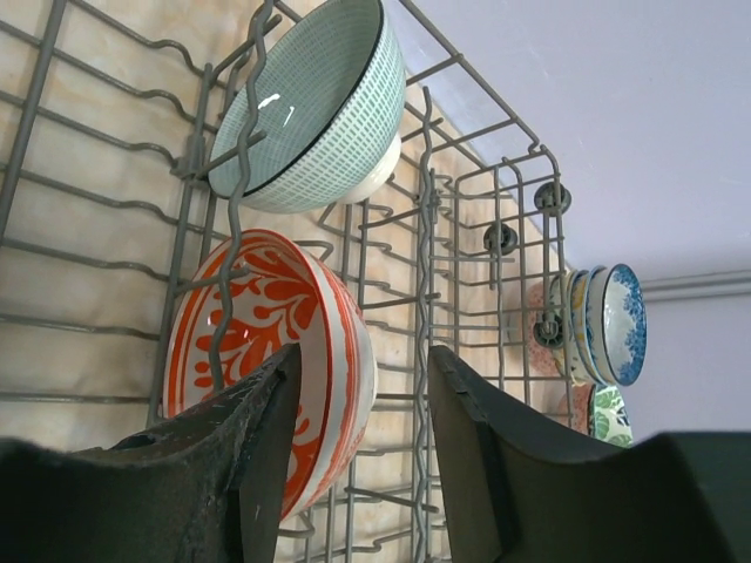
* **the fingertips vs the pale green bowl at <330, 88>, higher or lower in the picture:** Lower
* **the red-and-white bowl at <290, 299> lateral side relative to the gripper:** Left
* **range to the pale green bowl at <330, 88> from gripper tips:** 15.8 cm
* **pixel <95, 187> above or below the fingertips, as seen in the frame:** Above
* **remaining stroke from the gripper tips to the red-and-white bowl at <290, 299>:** 5.3 cm
